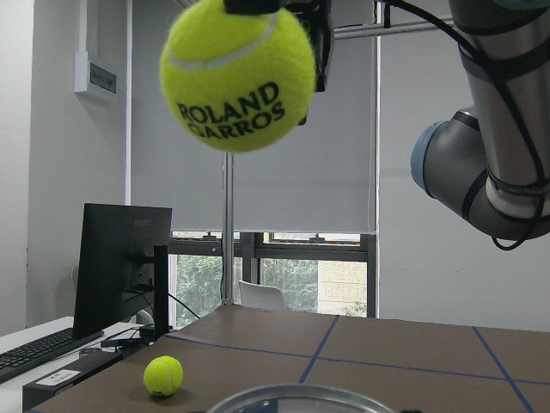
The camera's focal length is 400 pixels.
### what is distance between the point at (484, 292) and the point at (445, 165)
Give it in m.
~2.08 meters

### distance camera the point at (346, 218)
Give it in m.
~2.51 meters

### Where along the depth axis is the point at (33, 371), counting from the camera? Give it in m.
~1.07 meters

### Give me the range from the camera to the point at (484, 292). Give it in m.
~2.24 meters

### Determine whether the point at (278, 215) is located at a distance greater than 1 meter from the camera. (yes/no)
yes

### distance camera the point at (445, 165)
Give it in m.
~0.48 meters

### What is the distance between the camera and the point at (537, 280)? Give it in m.
~2.17 meters

